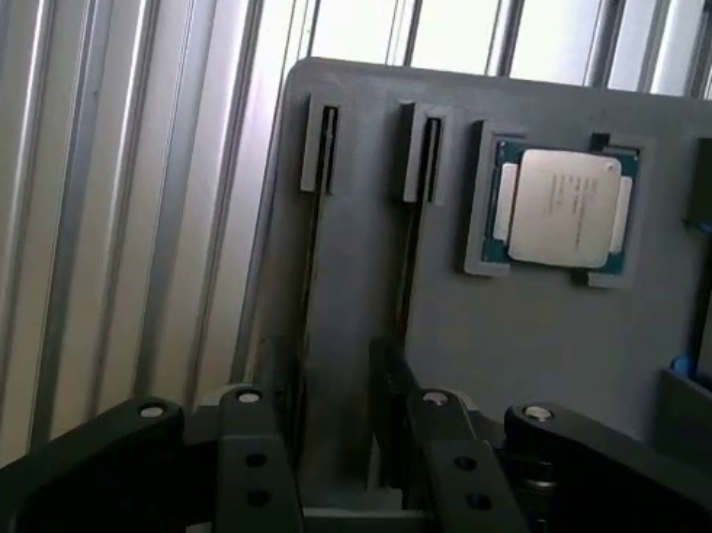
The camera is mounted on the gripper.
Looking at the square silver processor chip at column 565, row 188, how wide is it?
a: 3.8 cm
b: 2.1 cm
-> a
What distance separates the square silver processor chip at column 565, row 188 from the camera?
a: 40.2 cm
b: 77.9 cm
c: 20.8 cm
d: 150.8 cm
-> c
